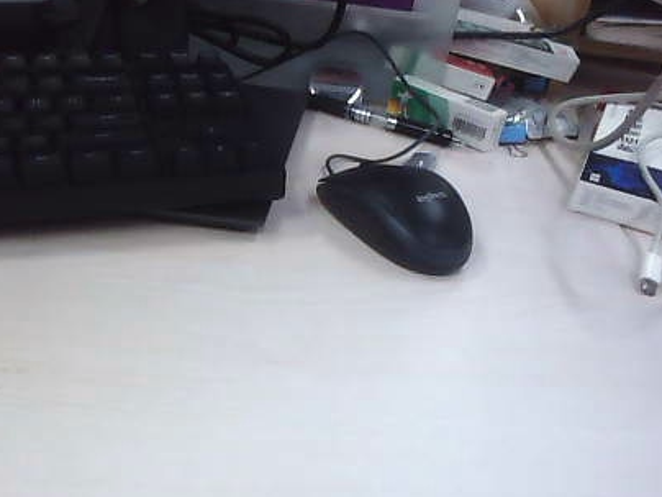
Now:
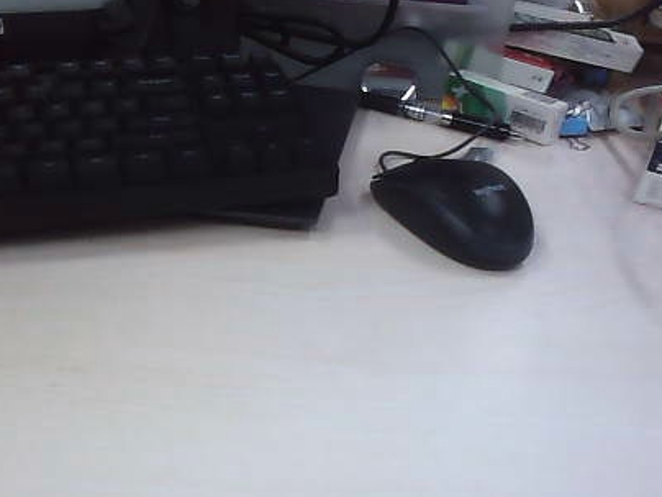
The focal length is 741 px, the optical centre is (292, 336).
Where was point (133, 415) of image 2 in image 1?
[79, 418]
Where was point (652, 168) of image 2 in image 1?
[586, 177]
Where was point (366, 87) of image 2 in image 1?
[314, 89]
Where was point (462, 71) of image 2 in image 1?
[407, 76]
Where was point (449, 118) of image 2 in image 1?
[394, 123]
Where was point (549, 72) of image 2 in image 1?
[491, 80]
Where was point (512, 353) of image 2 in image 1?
[451, 356]
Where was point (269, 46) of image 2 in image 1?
[217, 45]
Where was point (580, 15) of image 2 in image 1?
[522, 25]
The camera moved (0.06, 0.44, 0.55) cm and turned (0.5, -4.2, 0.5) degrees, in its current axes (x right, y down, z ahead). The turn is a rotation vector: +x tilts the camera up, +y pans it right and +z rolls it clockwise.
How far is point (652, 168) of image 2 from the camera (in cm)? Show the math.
Same point in image 1: (586, 177)
Lens distortion: small
Corrected for the turn = (586, 177) rotated by (-0.5, 4.2, -0.5) degrees = (649, 176)
Disparity in y = 176 - 168 = 8 px, too small to triangulate
Depth: about 46.7 cm
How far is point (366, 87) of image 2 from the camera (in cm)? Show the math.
Same point in image 1: (314, 89)
Lens distortion: small
Corrected for the turn = (314, 89) rotated by (-0.5, 4.2, -0.5) degrees = (366, 95)
Disparity in y = 95 - 87 = 8 px, too small to triangulate
Depth: about 58.2 cm
